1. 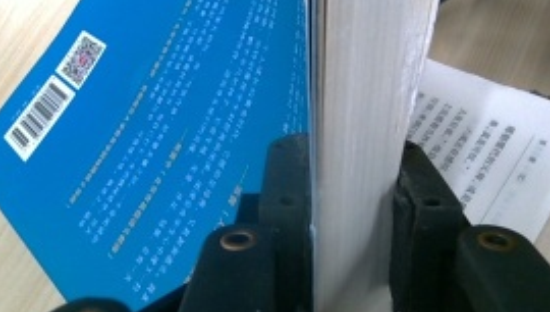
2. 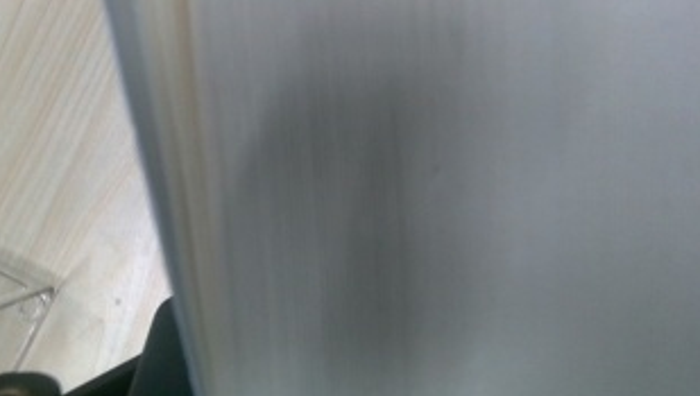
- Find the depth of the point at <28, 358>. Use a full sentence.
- The distance from the camera to the point at <28, 358> is 26.5 centimetres.
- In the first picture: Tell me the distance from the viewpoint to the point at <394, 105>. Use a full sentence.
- The depth of the point at <394, 105> is 7.9 centimetres.
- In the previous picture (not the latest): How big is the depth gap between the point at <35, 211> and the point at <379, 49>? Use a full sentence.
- Relative to the point at <379, 49>, the point at <35, 211> is further back by 16.5 centimetres.
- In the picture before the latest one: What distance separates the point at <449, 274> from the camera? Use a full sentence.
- The range from the camera to the point at <449, 274> is 7.6 centimetres.
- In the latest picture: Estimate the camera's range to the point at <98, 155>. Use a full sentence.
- Along the camera's viewing axis, the point at <98, 155> is 27.1 centimetres out.
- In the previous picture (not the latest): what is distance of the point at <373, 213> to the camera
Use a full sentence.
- The camera's distance to the point at <373, 213> comes out to 8.6 centimetres.
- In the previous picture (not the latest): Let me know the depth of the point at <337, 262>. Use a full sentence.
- The range from the camera to the point at <337, 262> is 8.7 centimetres.
